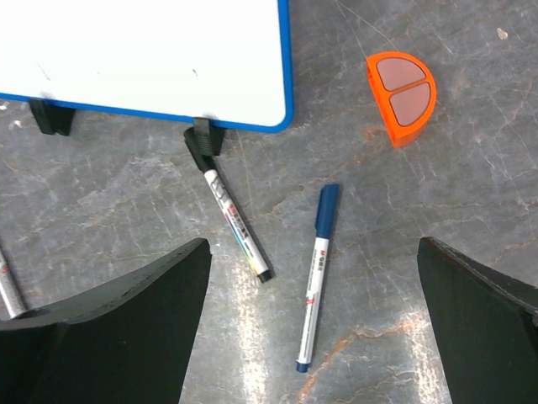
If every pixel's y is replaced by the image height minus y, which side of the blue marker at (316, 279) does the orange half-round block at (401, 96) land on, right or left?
right
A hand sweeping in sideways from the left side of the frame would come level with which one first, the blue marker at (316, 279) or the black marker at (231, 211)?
the black marker
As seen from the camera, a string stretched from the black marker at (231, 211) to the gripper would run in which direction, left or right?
right
